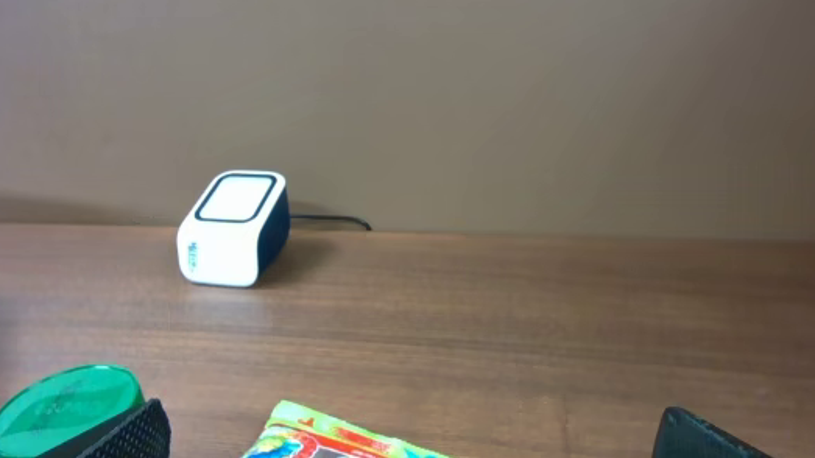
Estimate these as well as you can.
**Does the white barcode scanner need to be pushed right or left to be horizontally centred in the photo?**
Right.

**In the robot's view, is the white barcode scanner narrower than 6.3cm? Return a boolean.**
False

